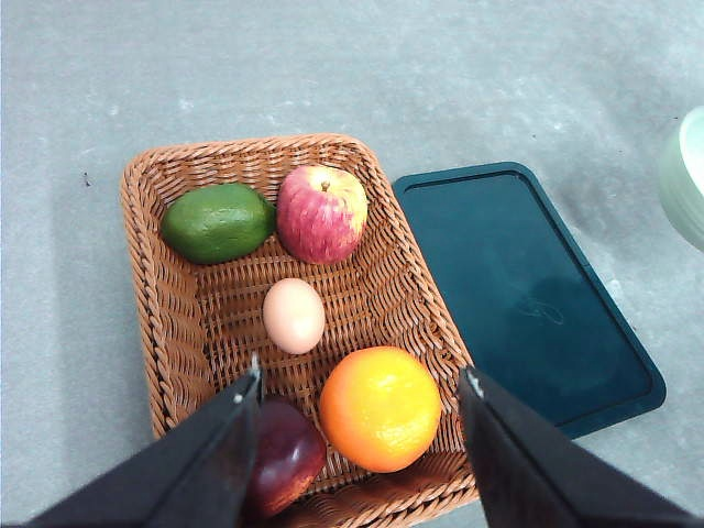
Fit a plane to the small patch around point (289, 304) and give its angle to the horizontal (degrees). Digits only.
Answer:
13
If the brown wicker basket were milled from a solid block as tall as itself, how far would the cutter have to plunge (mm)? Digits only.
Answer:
56
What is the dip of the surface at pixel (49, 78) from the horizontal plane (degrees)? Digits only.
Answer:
0
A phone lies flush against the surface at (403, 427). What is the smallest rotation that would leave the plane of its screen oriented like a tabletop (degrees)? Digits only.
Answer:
22
